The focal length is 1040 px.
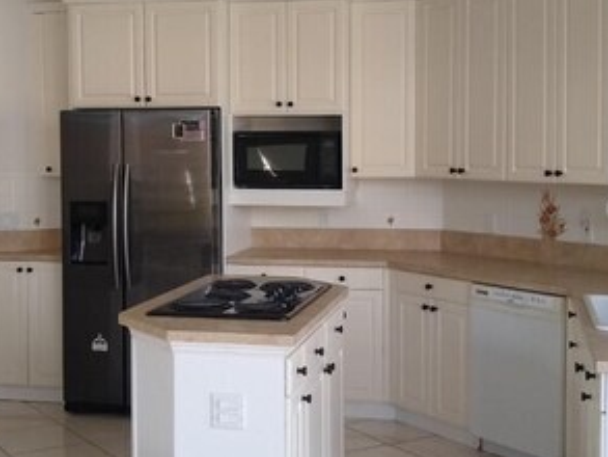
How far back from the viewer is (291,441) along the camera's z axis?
11.1ft

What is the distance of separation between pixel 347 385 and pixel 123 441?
124 cm

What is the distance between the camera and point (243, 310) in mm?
3549

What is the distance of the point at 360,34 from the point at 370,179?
865 millimetres

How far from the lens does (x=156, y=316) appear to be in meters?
3.49

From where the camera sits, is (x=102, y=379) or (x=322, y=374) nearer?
(x=322, y=374)

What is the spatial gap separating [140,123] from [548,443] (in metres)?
2.70

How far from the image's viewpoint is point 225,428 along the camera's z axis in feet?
10.9

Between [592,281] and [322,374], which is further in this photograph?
[592,281]

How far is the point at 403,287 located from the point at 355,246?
728mm

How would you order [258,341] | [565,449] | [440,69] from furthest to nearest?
[440,69] → [565,449] → [258,341]

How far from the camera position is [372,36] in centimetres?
577

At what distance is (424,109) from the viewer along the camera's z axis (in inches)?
225

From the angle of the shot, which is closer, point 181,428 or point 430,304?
point 181,428

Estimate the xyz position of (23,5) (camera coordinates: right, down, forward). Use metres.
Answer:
(-1.71, -1.36, 6.23)

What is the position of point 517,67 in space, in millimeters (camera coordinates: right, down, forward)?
(1045, -790, 5147)

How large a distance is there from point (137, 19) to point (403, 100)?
1.56 metres

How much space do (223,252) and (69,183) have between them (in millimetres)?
952

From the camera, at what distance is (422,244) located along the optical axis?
610 cm

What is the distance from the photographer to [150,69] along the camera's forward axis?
5826 millimetres

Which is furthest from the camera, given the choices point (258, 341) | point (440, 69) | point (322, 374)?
point (440, 69)

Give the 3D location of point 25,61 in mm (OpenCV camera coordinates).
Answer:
(-1698, -1020, 6255)

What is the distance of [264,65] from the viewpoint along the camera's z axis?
5.84 metres
